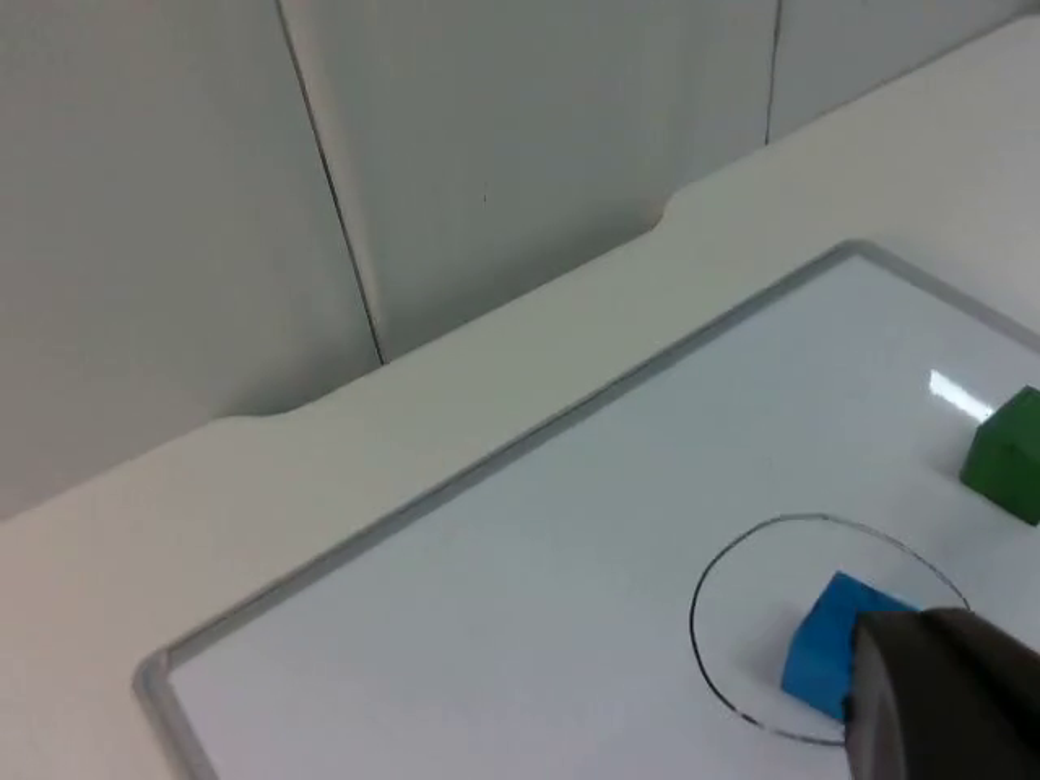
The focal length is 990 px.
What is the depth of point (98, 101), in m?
0.52
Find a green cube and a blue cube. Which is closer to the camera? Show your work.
Green cube: at (1001, 467), depth ≈ 56.2 cm
Blue cube: at (818, 670), depth ≈ 47.6 cm
Depths: 47.6 < 56.2
Closer to the camera: blue cube
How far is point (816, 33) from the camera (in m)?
0.84
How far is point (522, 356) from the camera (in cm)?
70.8
